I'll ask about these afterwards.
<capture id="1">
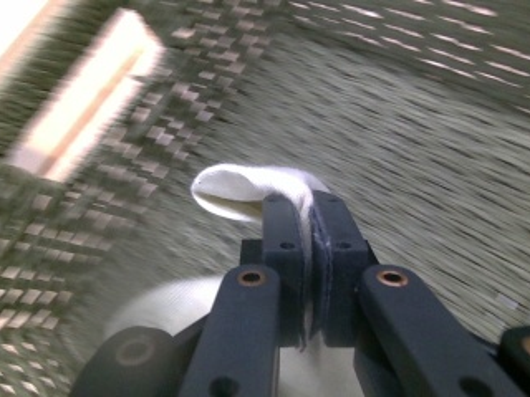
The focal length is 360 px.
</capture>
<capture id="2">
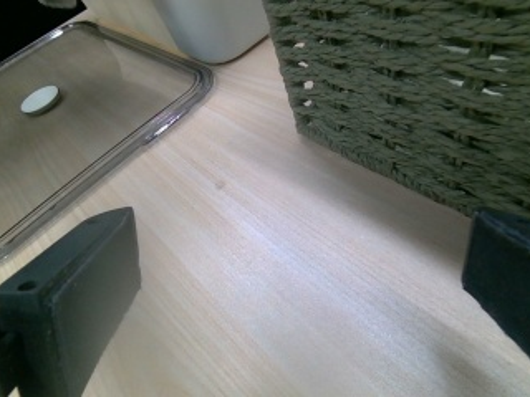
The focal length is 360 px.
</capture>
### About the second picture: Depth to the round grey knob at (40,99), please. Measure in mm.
Its depth is about 315 mm.

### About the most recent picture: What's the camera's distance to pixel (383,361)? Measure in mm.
121 mm.

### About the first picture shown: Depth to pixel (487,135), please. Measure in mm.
It's about 181 mm away.

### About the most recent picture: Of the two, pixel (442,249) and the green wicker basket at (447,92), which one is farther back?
That's pixel (442,249).

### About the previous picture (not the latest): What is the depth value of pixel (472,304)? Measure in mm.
162 mm, roughly.

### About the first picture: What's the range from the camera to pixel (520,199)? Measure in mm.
It's 169 mm away.

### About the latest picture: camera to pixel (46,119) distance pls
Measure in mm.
About 300 mm from the camera.

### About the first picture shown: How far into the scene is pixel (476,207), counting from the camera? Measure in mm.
Its depth is about 173 mm.

